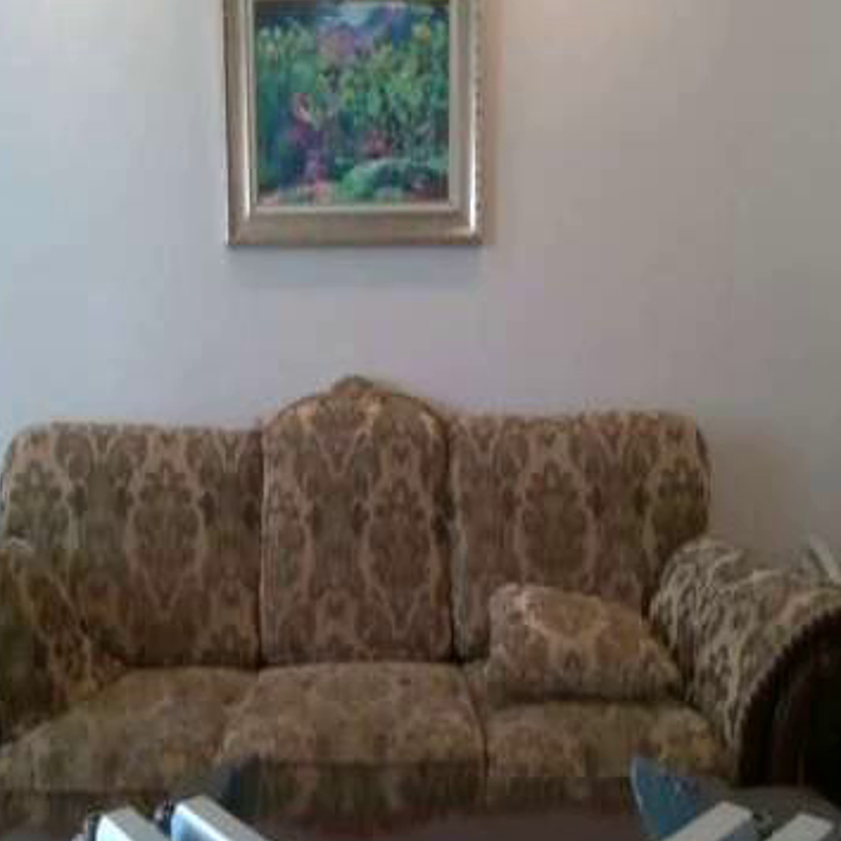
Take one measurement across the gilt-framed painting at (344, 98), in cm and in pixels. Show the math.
True size ≈ 78.0 cm
Opposite edges: (226, 98), (478, 98)
Size in pixels = 478 - 226 = 252 px
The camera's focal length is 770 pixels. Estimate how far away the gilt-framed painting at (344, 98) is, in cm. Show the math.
Depth = focal length · true size / size in pixels = 770 · 78.0 / 252 = 238.3 cm
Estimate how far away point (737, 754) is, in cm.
159.8
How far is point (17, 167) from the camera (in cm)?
239.4
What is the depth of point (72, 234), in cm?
241.5
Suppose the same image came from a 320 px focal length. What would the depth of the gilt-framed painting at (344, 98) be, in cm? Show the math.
Depth = focal length · true size / size in pixels = 320 · 78.0 / 252 = 99.0 cm
